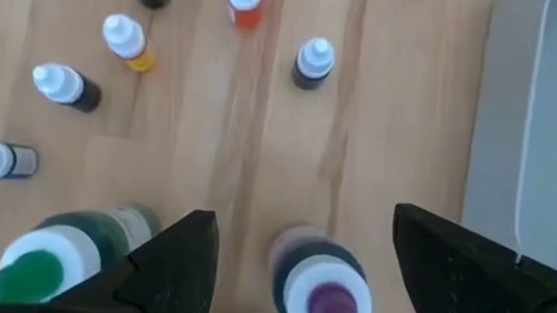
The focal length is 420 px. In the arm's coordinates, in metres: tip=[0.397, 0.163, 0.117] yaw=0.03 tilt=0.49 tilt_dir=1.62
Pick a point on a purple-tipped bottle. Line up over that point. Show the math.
Purple-tipped bottle: at (320, 291)
Where the gripper would land: (289, 210)
Gap right in the image: about 0.006 m
Gap up in the image: about -0.022 m
Image right, in the arm's axes = (cos(yaw), sin(yaw)) = (cos(0.03), sin(0.03)) = (1.000, 0.030)
Image up, in the arm's axes = (-sin(yaw), cos(yaw)) = (-0.030, 1.000)
Move = gap right * image right + gap up * image up = 0.006 * (1.000, 0.030) + (-0.022) * (-0.030, 1.000) = (0.007, -0.022) m
Goal = tip + move = (0.397, 0.163) + (0.007, -0.022) = (0.404, 0.141) m
Distance to move = sqrt(0.007^2 + (-0.022)^2) = 0.023 m
Already lined up (within 0.02 m)? 0.023 >= 0.02, so no
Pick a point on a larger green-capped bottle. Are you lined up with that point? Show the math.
Larger green-capped bottle: at (60, 255)
Where the gripper would land: (289, 210)
Gap right in the image: about -0.074 m
Gap up in the image: about -0.013 m
Image right, in the arm's axes = (cos(yaw), sin(yaw)) = (cos(0.03), sin(0.03)) = (1.000, 0.030)
Image up, in the arm's axes = (-sin(yaw), cos(yaw)) = (-0.030, 1.000)
Move = gap right * image right + gap up * image up = -0.074 * (1.000, 0.030) + (-0.013) * (-0.030, 1.000) = (-0.074, -0.015) m
Goal = tip + move = (0.397, 0.163) + (-0.074, -0.015) = (0.323, 0.148) m
Distance to move = sqrt((-0.074)^2 + (-0.015)^2) = 0.076 m
Lined up (within 0.02 m)? 0.076 >= 0.02, so no
